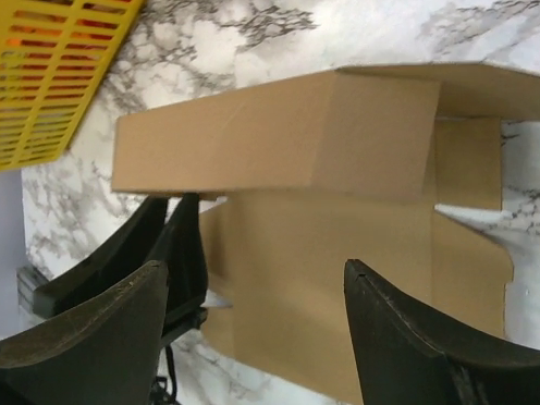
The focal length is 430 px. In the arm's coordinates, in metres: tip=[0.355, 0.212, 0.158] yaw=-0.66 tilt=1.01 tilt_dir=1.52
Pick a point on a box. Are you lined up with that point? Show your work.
Box: pixel (332, 164)
Where the gripper would land if lowered vertically: (418, 225)
Error right in the picture ≈ 0.005 m (measured in the arm's xy plane; from this camera angle, the point appears left of the landing spot)
Error up in the picture ≈ 0.036 m
Picture right, in the arm's axes = (cos(yaw), sin(yaw)) = (cos(-0.66), sin(-0.66)) = (0.790, -0.613)
Picture up, in the arm's axes = (-sin(yaw), cos(yaw)) = (0.613, 0.790)
Move = error right × picture right + error up × picture up = 0.005 × (0.790, -0.613) + 0.036 × (0.613, 0.790) = (0.026, 0.025) m
Target = tip + move = (0.355, 0.212) + (0.026, 0.025) = (0.381, 0.237) m
Length of the move = √(0.026² + 0.025²) = 0.036 m
Lined up (within 0.02 m)? 0.036 ≥ 0.02, so no
